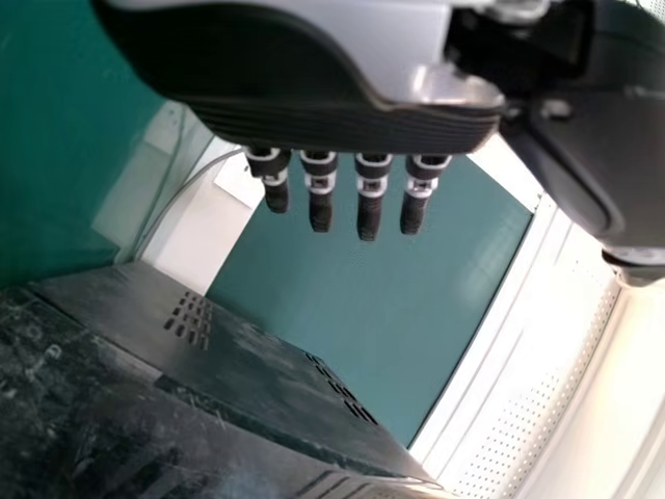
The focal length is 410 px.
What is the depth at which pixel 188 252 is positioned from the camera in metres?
0.451

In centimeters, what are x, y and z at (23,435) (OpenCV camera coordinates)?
(-8.2, 5.1, 7.8)

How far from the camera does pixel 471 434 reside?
583mm

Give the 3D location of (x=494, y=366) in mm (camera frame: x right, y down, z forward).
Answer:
(244, 206, 607)

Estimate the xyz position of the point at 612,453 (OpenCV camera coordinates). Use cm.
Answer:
(47.6, 38.0, 55.8)

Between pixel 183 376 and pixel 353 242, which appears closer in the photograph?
pixel 183 376

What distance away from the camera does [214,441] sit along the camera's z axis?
0.124 metres

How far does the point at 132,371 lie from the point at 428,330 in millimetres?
496

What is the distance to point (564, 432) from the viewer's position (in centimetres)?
65.6

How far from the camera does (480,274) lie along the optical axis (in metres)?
0.621

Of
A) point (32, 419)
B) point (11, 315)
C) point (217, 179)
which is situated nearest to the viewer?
point (32, 419)

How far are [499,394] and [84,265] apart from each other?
0.618 metres

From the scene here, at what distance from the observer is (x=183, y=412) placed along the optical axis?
5.10 inches

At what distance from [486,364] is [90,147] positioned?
0.608 meters

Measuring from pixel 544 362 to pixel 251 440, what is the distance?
2.194ft

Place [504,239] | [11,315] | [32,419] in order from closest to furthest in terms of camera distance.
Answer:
[32,419], [11,315], [504,239]

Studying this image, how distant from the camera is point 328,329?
20.57 inches

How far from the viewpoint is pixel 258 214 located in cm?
49.3

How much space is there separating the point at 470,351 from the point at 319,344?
0.779 feet

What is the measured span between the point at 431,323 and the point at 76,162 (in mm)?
520

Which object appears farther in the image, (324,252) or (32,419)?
(324,252)

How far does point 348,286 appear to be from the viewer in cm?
53.5

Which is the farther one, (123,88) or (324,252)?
(324,252)
